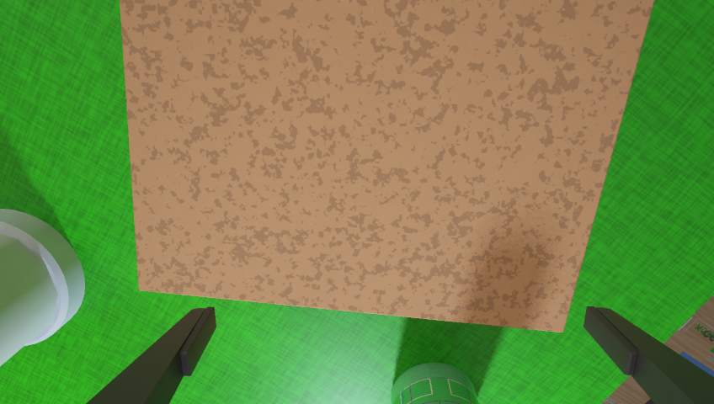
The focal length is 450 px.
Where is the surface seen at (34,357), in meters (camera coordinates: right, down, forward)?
(-0.228, 0.110, 0.320)

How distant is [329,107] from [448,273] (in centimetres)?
9.8

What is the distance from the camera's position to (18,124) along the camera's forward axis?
268 millimetres

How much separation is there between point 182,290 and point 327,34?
0.14 metres

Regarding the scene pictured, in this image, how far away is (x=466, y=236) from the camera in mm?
214

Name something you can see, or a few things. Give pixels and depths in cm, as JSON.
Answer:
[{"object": "box", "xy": [375, 150], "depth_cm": 20.2}]

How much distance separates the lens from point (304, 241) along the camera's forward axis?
0.22 metres

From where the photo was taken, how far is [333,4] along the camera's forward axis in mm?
184

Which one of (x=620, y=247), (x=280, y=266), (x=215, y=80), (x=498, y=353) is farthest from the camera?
(x=498, y=353)

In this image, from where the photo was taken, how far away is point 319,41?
189 millimetres

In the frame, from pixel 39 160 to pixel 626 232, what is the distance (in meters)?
0.36

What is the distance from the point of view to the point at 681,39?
0.792ft

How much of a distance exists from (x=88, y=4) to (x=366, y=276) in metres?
0.21

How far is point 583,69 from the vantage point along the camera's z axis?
0.19 metres

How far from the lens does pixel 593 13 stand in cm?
18.2

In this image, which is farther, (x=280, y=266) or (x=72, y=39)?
(x=72, y=39)

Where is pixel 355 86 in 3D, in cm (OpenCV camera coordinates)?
(-0.1, -5.0, 19.4)

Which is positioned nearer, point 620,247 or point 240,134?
point 240,134
